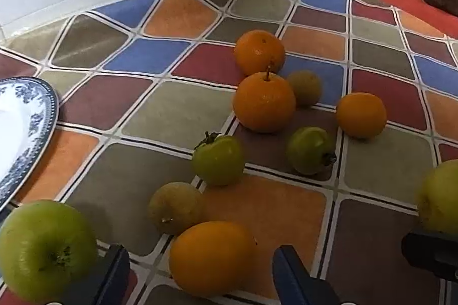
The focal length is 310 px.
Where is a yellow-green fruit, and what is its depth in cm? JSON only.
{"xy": [177, 203], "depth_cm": 14.3}
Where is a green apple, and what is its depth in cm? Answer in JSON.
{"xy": [46, 249], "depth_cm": 11.3}
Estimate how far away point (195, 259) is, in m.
0.12
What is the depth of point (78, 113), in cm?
23.6
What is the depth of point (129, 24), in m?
0.31
